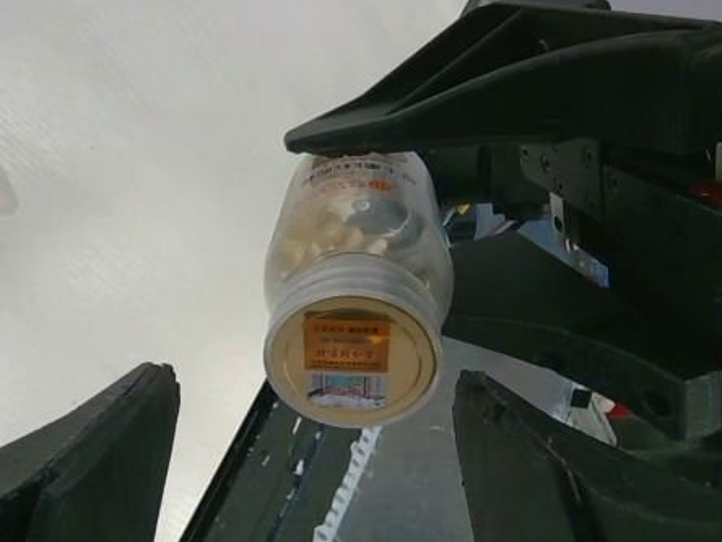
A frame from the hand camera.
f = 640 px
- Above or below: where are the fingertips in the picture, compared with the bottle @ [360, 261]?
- below
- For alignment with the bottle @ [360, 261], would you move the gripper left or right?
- right
